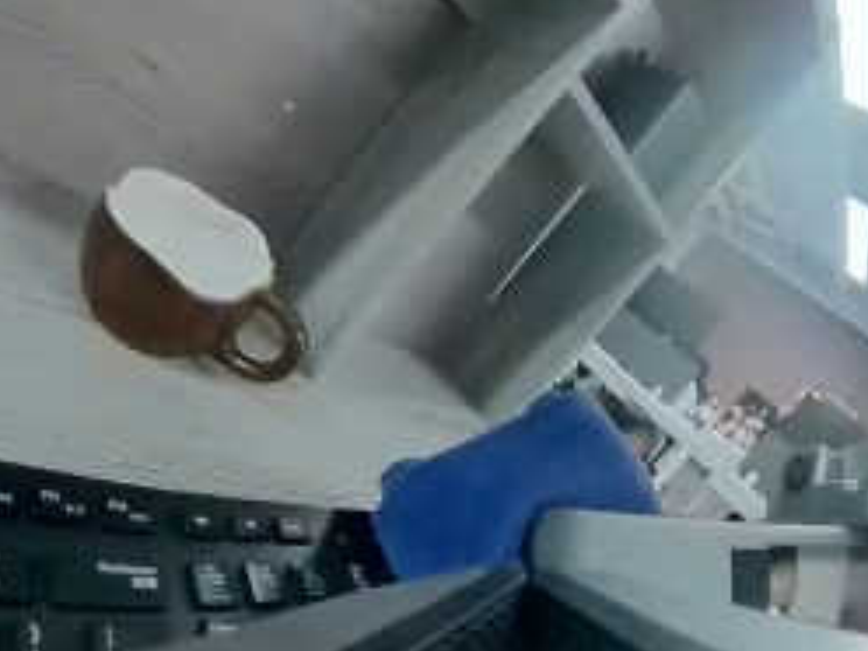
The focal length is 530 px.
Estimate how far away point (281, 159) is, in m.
0.383
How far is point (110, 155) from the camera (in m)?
0.302
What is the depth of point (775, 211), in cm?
479.9
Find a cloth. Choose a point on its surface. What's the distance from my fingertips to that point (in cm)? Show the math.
Where the fingertips would meet: at (552, 560), depth ≈ 11.0 cm
Cloth: at (512, 474), depth ≈ 18.1 cm
Forward = object depth − fingertip depth = 18.1 − 11.0 = 7.1 cm
Right of the fingertips ≈ -0.9 cm
Down from the fingertips ≈ 0.1 cm
Straight-line distance = √(forward² + right² + down²) = √(7.1² + (-0.9)² + 0.1²) = 7.2 cm
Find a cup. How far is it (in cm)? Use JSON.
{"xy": [180, 274], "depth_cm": 22.1}
